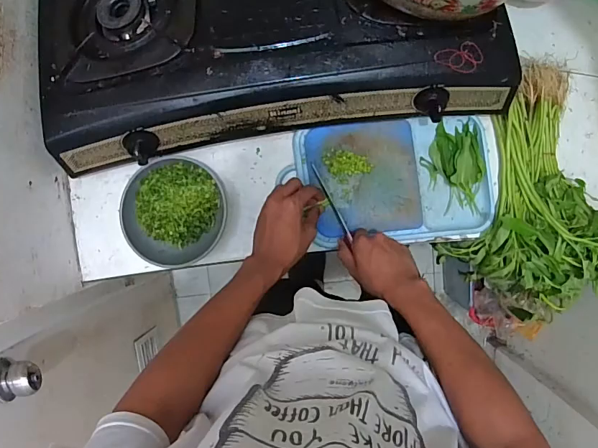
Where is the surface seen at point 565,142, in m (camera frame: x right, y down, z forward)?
(0.479, -0.172, 0.694)

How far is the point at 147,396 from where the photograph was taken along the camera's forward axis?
37.3 centimetres

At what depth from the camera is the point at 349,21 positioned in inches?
22.28

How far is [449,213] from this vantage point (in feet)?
2.250

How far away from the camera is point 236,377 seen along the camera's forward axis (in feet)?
1.272

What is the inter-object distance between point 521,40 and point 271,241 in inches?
22.59

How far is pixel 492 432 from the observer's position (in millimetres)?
364

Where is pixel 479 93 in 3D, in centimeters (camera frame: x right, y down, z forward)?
(27.4, -21.1, 62.4)

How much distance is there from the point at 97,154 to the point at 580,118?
832 millimetres

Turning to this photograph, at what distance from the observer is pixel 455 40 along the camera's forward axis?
565mm

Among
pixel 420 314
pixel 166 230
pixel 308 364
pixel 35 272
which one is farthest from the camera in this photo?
pixel 166 230

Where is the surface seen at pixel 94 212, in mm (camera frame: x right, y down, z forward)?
(-342, -31, 691)

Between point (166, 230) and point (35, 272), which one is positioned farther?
point (166, 230)

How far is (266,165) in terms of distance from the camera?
0.694 meters

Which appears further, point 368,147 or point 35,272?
point 368,147

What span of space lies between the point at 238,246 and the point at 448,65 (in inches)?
16.96

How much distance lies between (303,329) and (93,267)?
431 mm

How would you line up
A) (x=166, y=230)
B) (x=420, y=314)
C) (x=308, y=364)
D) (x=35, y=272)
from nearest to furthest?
(x=308, y=364) → (x=420, y=314) → (x=35, y=272) → (x=166, y=230)

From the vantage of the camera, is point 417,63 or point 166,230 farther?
point 166,230

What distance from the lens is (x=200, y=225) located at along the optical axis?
2.177ft

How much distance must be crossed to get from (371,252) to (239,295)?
19.1 cm

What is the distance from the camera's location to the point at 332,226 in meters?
0.678

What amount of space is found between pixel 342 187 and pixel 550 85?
0.414m
